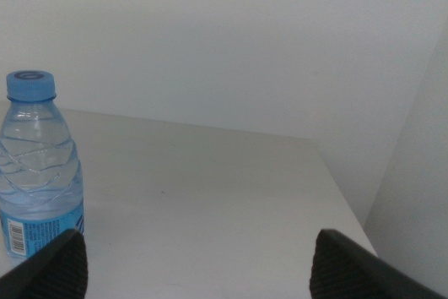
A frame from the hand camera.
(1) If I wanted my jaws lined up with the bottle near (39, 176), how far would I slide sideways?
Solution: Around 11.2 centimetres left.
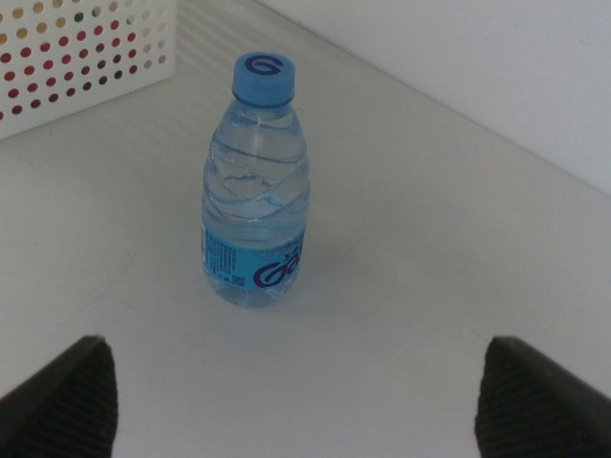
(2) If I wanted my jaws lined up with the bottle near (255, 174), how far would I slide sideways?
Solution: Around 1.4 centimetres left.
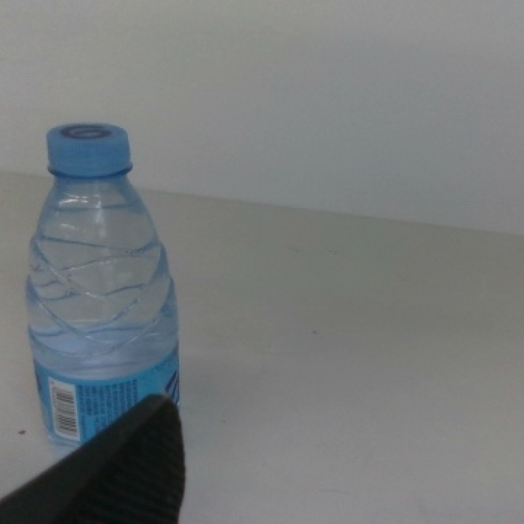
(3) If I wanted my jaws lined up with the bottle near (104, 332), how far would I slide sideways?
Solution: Around 11.3 centimetres left.
